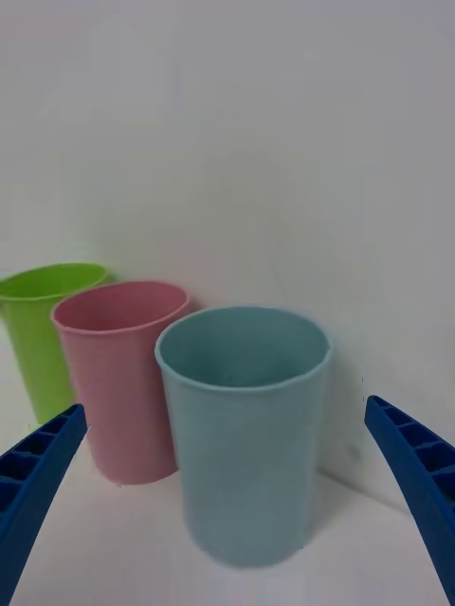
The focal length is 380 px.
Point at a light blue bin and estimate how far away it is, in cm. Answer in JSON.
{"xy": [245, 427], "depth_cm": 29.7}
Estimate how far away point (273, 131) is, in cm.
37.4
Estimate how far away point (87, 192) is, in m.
0.589
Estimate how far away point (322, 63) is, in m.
0.327
